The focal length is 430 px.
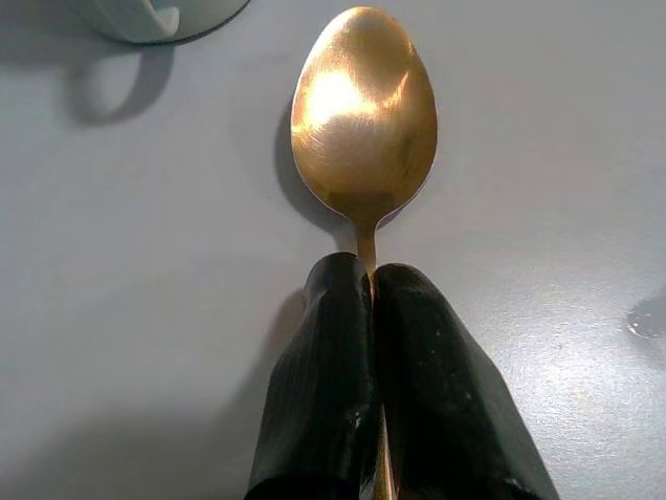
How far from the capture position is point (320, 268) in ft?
0.296

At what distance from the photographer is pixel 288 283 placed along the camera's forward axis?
4.63 inches

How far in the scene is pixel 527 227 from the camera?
4.76 inches

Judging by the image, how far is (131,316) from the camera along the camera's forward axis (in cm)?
11.8

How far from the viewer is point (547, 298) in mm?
115

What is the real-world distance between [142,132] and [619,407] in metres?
0.157

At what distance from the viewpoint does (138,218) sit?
128 mm

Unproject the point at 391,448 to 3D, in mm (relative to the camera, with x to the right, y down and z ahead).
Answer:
(9, 31, 66)

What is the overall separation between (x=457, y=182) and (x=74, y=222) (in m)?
0.117

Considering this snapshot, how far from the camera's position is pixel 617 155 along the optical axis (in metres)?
0.127

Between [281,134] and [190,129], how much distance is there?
3.1cm

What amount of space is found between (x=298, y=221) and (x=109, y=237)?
0.189 ft

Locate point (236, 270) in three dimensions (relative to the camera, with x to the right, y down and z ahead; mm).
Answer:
(-27, 6, 120)

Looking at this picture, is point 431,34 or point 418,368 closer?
point 418,368

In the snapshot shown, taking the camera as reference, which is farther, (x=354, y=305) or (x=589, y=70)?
(x=589, y=70)

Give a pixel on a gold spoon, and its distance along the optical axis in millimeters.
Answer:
[364,114], 117 millimeters

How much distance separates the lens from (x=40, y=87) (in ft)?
0.476
